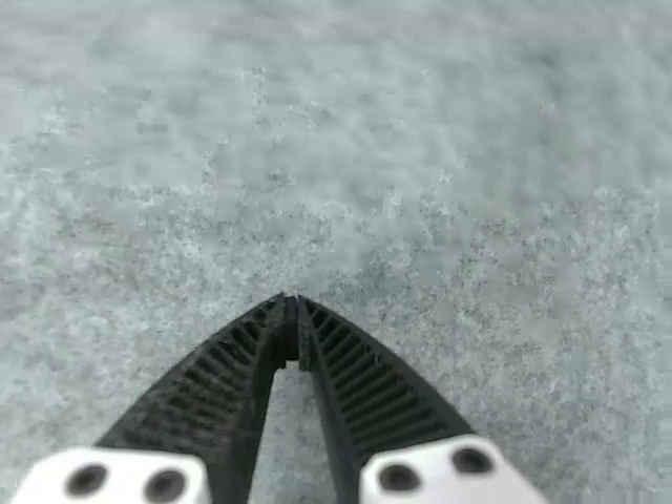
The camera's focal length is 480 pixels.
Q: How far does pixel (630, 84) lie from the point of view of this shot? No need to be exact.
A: 6 in
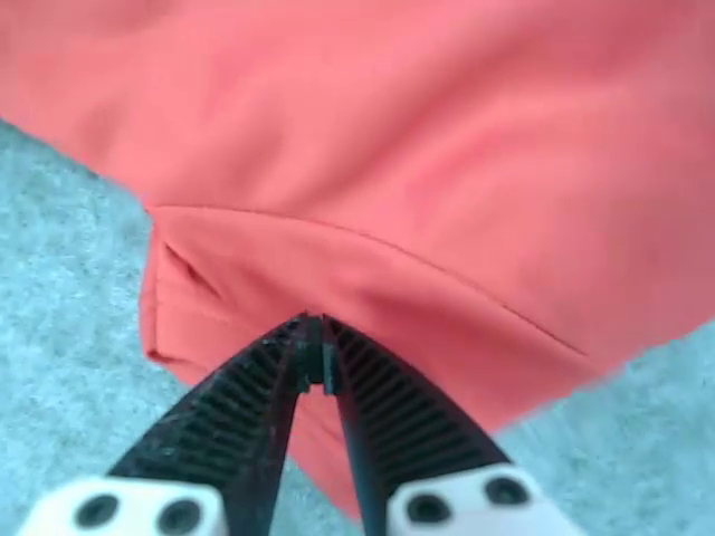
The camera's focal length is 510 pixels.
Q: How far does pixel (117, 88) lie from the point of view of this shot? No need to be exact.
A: 5 in
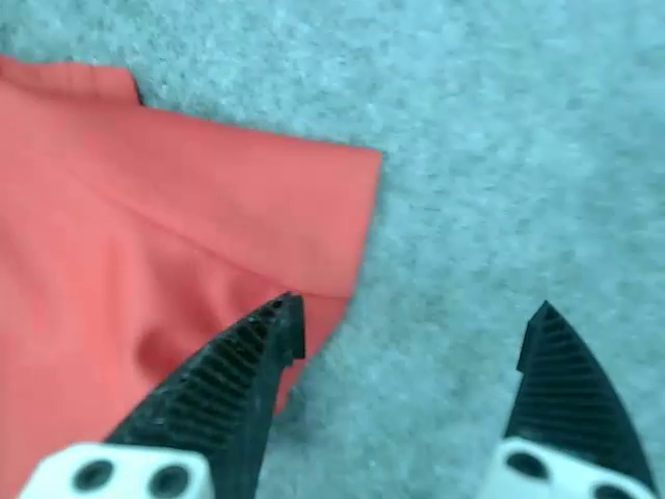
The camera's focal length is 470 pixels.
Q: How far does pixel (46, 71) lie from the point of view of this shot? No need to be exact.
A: 6 in
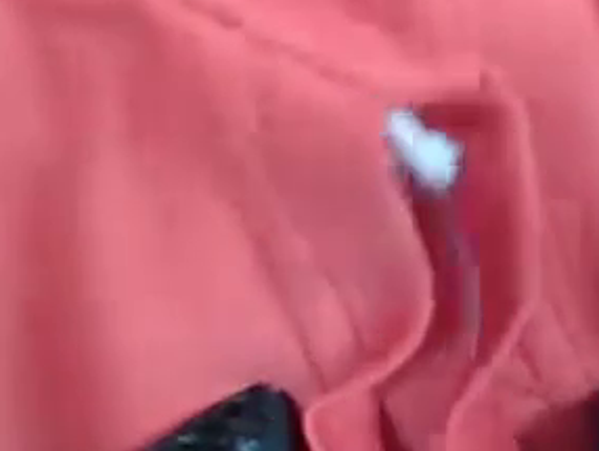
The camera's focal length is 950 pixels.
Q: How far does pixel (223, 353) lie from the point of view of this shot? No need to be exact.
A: 5 in
